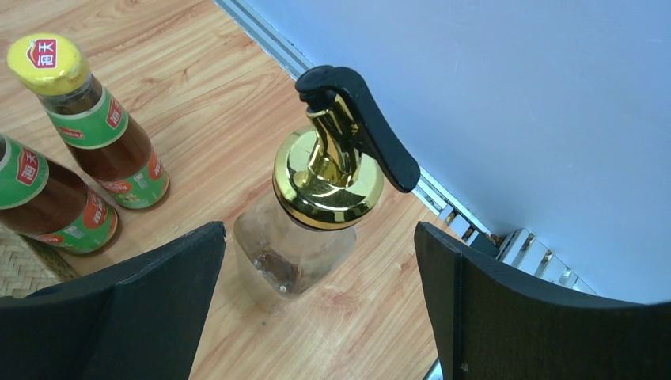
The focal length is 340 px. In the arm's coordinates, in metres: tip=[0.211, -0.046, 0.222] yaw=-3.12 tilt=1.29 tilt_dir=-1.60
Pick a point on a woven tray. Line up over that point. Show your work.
Woven tray: at (33, 267)
Going straight down, the gripper lands at: (318, 232)
Offset right in the image: about -0.224 m
Offset up in the image: about 0.013 m, ignoring height (the point only appears below the landing spot because of the viewpoint)
Image right, in the arm's axes = (cos(yaw), sin(yaw)) = (cos(-3.12), sin(-3.12)) = (-1.000, -0.022)
Image up, in the arm's axes = (-sin(yaw), cos(yaw)) = (0.022, -1.000)
Move = offset right * image right + offset up * image up = -0.224 * (-1.000, -0.022) + 0.013 * (0.022, -1.000) = (0.224, -0.008) m
Target = tip + move = (0.211, -0.046) + (0.224, -0.008) = (0.435, -0.054) m
Distance to move = sqrt(0.224^2 + (-0.008)^2) = 0.224 m
Lined up before moving (within 0.02 m)? 0.224 >= 0.02, so no
